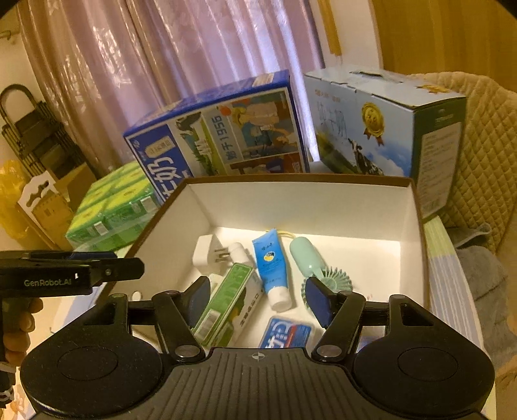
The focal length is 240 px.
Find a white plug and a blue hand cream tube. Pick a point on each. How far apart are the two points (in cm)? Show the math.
White plug: at (210, 258), depth ≈ 35.0 cm
Blue hand cream tube: at (271, 267), depth ≈ 33.7 cm
Gap in the image plane ≈ 9.0 cm
Depth gap = 35.0 − 33.7 = 1.3 cm
Total distance = √(gap in the image plane² + depth gap²) = √(9.0² + 1.3²) = 9.1 cm
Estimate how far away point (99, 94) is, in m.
1.144
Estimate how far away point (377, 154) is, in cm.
29.4
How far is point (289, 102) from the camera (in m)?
0.286
